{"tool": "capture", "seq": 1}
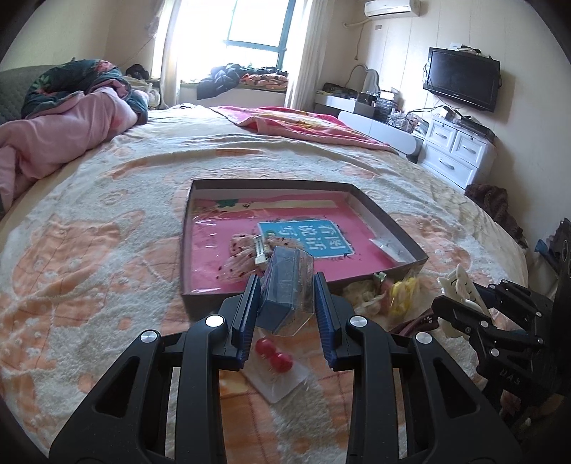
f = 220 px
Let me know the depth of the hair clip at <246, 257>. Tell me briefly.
Roughly 8.6 inches.

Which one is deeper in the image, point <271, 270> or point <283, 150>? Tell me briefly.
Point <283, 150>.

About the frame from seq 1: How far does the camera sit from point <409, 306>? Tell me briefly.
Approximately 7.9 inches.

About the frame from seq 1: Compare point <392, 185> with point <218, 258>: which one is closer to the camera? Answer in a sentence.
Point <218, 258> sits closer.

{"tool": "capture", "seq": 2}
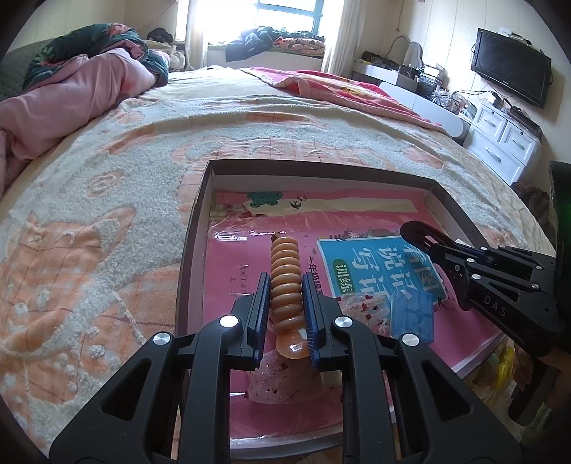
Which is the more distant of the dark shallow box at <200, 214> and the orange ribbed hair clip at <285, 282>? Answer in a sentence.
The more distant is the dark shallow box.

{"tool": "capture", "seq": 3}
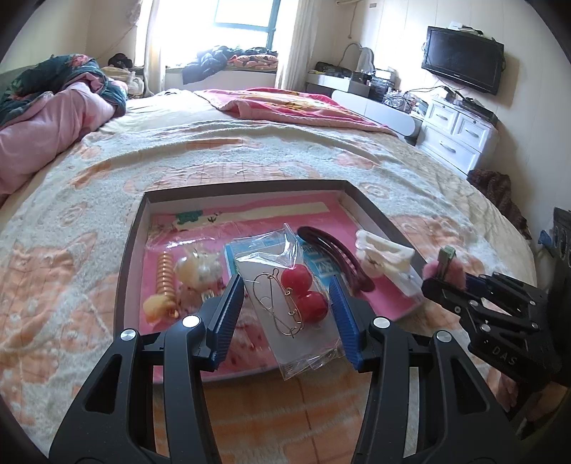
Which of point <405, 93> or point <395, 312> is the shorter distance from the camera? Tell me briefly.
Point <395, 312>, it seems.

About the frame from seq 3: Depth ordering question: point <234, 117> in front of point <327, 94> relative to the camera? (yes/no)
Yes

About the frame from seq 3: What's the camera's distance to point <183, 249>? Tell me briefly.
Looks like 8.8 inches.

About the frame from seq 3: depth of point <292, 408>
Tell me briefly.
About 4.7 inches.

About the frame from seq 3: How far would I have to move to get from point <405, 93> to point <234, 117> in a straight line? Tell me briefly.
Close to 72.4 inches.

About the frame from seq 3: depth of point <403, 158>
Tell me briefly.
Close to 25.3 inches.

